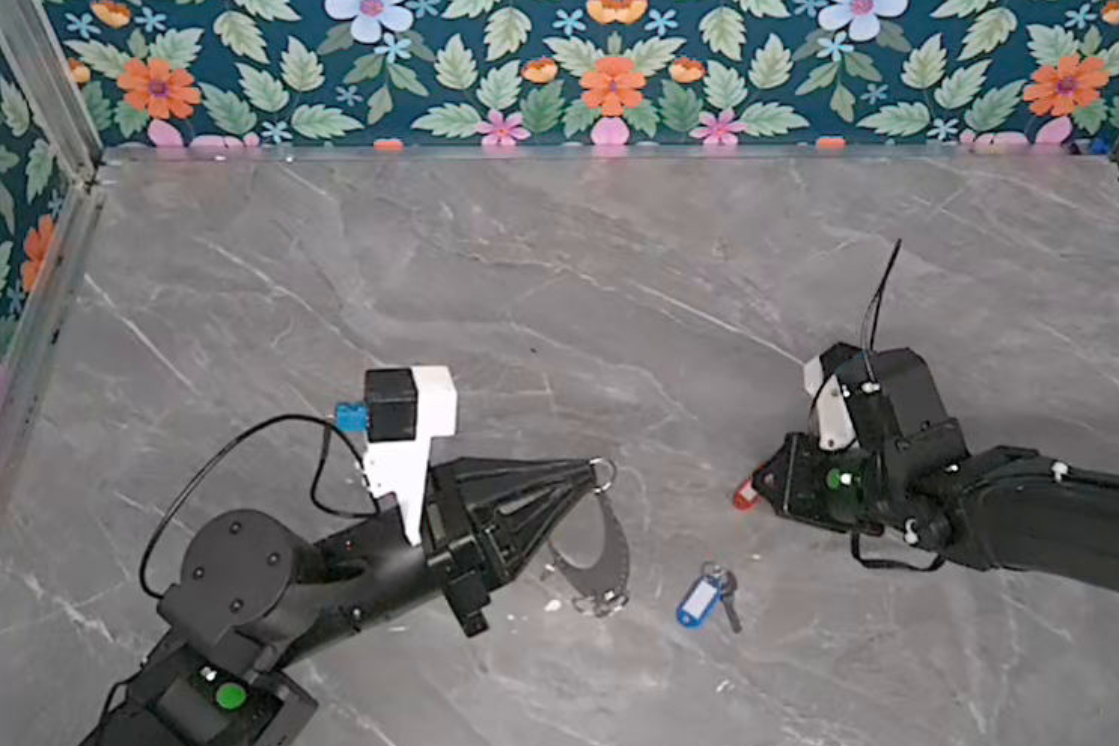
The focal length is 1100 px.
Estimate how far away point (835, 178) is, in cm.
122.1
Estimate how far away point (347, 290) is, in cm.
111.6
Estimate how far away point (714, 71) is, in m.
1.189
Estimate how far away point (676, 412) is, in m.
1.027
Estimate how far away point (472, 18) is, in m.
1.134
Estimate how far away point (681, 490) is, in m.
0.981
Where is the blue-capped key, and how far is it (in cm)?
(702, 593), 91.5 cm
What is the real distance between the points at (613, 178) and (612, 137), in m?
0.060
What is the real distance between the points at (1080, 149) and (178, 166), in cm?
102.6
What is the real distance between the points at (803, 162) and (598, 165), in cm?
22.9
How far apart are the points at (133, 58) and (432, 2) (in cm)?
33.1
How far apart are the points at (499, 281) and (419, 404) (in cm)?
56.3
